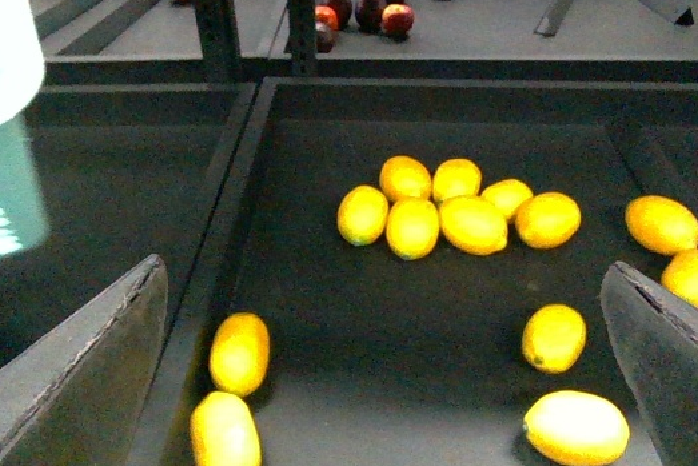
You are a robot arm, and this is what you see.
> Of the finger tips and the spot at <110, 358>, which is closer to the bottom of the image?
The spot at <110, 358>.
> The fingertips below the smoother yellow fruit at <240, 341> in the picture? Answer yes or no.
No.
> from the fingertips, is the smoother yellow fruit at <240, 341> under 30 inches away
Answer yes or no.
Yes.
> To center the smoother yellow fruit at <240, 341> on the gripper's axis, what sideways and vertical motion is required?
4.1 inches left and 13.2 inches down.
